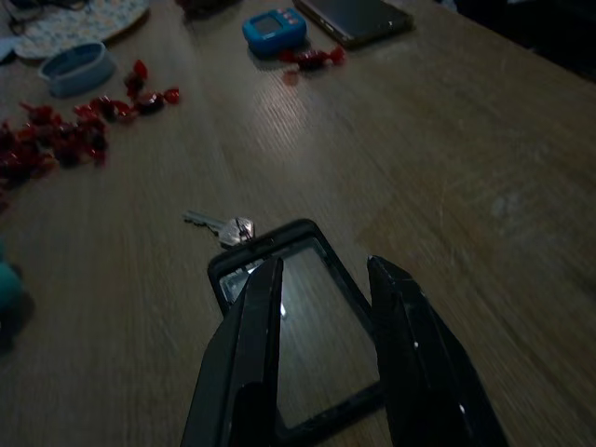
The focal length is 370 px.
1. distance from camera to the key near (x=224, y=226) in centimeters? Just the number.
23.9
2. Does point (x=268, y=237) appear deeper in the image than point (x=109, y=147)?
no
3. what is distance of point (x=136, y=269) to the camera
Give it in centimeters. Just the number.
23.2
4. What is the distance between the camera and point (x=535, y=215) in centimeters? Just the number.
20.1
5. Ranking point (x=337, y=199) and point (x=161, y=87) by distance from the camera, which comes out farther?
point (x=161, y=87)
6. camera to point (x=139, y=420) distance pls
Give it in centimeters. Just the number.
17.0
7. Checking: how far is point (x=161, y=87) from the key near (x=224, y=226) in centimeters? Just the number.
22.4
